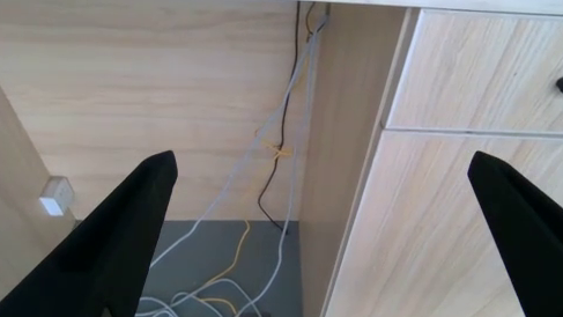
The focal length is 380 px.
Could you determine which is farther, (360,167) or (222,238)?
(222,238)

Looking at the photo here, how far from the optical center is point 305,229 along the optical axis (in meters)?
1.022

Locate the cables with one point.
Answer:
(217, 299)

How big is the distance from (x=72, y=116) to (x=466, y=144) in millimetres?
928

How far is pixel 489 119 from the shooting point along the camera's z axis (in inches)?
14.99

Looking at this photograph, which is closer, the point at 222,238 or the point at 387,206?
the point at 387,206

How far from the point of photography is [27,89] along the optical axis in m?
0.942

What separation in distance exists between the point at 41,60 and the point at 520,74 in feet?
3.058

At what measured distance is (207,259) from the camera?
1162 millimetres

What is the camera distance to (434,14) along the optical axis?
31.0 cm

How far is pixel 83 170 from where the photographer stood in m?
1.116

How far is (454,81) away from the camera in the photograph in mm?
351

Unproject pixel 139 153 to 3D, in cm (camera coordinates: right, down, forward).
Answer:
(-38.4, -1.1, 107.7)

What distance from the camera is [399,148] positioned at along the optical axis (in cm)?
40.8

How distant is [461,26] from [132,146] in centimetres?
92.2

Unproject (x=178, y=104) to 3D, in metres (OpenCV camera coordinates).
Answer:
(-0.249, -0.128, 0.970)

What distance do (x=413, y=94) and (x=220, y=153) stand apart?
768mm

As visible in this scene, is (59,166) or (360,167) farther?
(59,166)
